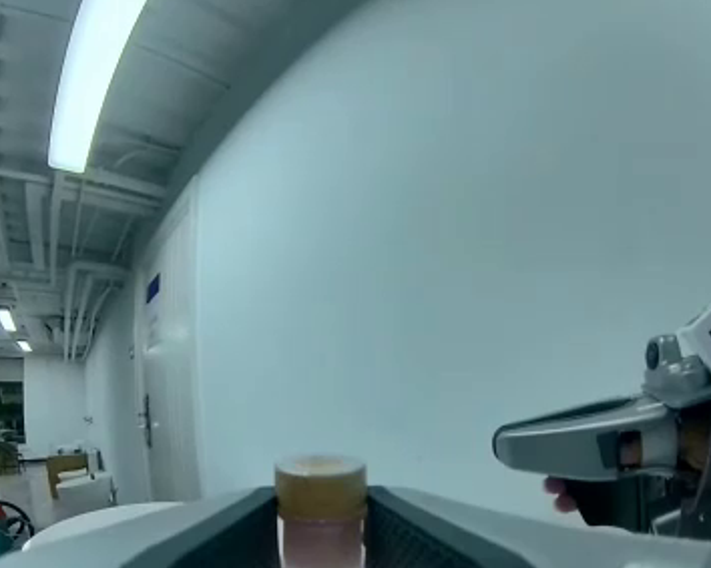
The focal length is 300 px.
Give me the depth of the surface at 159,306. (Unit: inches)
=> Estimated at 55 inches.
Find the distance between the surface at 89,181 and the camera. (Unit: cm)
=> Depth: 128 centimeters.
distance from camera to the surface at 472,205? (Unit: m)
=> 0.49 meters, roughly.
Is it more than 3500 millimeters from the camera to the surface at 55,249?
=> no
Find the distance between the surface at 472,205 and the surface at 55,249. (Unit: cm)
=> Approximately 247 centimeters.
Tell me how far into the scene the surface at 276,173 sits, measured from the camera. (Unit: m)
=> That's 0.86 meters.
